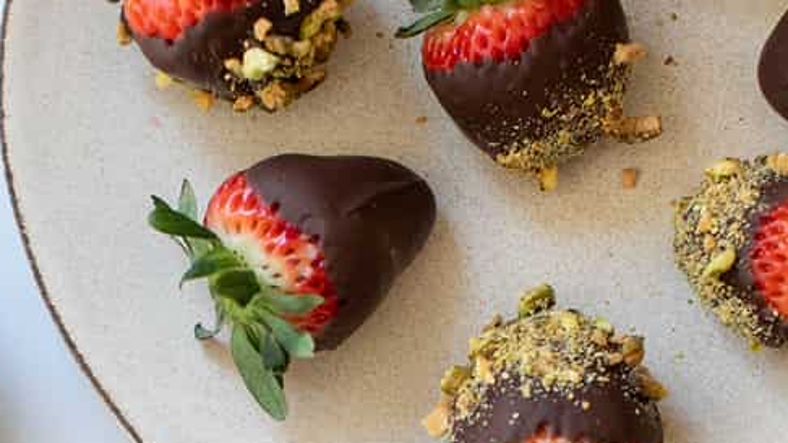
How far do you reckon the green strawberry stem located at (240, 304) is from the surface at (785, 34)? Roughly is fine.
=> 123 mm
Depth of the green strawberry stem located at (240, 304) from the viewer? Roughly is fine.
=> 624 mm
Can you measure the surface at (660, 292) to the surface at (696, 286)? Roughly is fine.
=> 10 mm
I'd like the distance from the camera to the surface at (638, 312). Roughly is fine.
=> 649 mm
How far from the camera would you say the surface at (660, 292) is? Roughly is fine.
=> 649 mm
